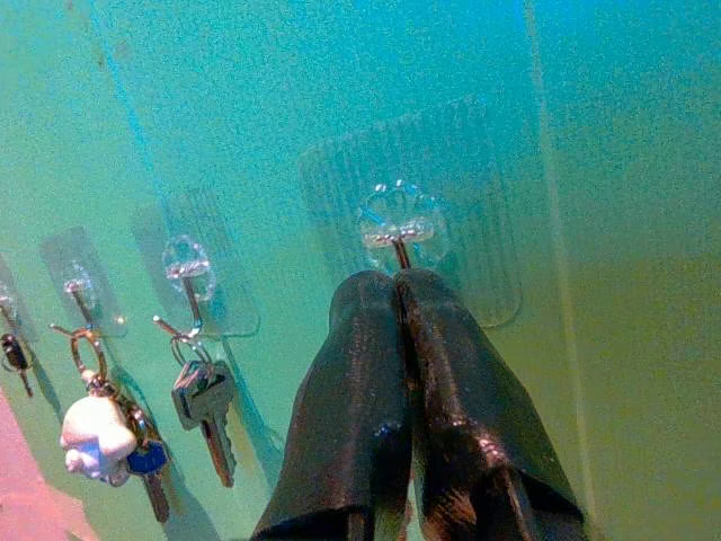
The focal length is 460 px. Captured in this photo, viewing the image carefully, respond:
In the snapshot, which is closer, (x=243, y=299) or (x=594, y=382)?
(x=594, y=382)

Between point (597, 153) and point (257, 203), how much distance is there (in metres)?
0.09

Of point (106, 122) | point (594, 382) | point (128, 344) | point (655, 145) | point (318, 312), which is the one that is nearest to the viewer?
point (655, 145)

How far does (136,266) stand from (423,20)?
14.7cm

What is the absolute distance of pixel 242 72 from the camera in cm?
12.5

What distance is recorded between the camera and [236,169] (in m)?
0.14

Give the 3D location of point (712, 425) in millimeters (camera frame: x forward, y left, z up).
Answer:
(94, -73, -33)

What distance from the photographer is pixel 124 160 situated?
6.55 inches

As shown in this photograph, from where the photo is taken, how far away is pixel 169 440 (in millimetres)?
222

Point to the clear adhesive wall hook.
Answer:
(401, 225)

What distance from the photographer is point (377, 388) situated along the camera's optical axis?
6.3cm

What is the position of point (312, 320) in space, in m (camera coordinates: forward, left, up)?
(0.143, 0.015, -0.017)

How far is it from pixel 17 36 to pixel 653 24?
0.702 feet

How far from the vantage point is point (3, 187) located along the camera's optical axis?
0.23 metres

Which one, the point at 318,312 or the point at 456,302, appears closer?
the point at 456,302

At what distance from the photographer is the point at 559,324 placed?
0.338ft

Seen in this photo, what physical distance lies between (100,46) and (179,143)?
4.5 cm

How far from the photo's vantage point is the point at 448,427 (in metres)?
0.06
